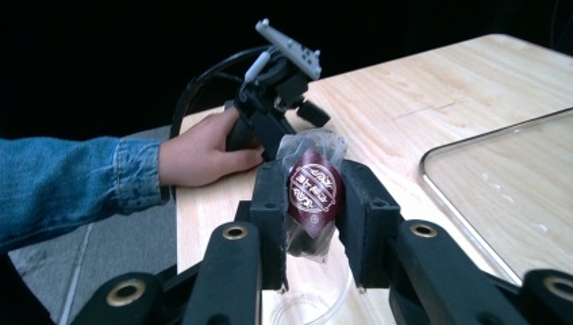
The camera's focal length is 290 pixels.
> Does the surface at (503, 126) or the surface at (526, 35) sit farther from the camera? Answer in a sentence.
The surface at (526, 35) sits farther back.
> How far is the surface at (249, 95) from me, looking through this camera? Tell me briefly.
282 millimetres, roughly.
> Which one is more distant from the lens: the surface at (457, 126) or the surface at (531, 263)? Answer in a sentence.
I think the surface at (457, 126).
